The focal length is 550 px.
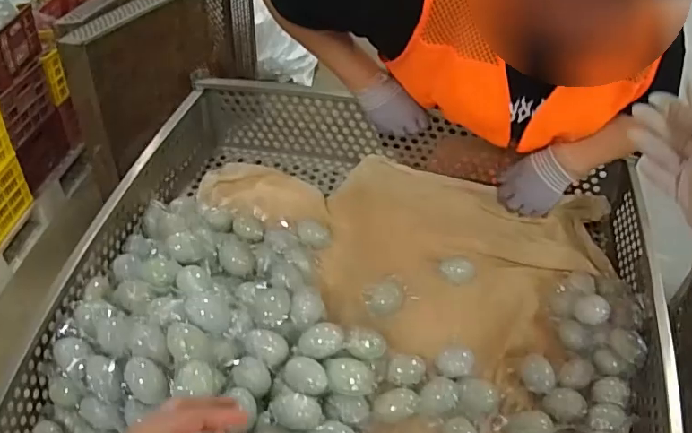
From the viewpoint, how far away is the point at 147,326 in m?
0.635

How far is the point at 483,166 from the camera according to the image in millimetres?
987

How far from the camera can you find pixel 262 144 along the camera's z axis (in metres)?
1.085

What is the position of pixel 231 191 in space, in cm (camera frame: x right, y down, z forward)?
(-19.9, -4.8, 95.2)

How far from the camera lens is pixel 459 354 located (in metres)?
0.719

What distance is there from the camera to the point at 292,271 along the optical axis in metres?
0.797

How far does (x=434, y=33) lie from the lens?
68.9 cm

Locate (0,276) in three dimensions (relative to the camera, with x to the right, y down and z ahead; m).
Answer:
(-1.376, 0.157, 1.873)

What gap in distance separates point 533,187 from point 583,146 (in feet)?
0.359

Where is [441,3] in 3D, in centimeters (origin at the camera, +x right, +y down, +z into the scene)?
(11.1, -27.1, 64.9)

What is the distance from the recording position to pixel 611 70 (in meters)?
0.672

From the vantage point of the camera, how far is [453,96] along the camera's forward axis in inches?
30.88

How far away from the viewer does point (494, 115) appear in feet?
2.537
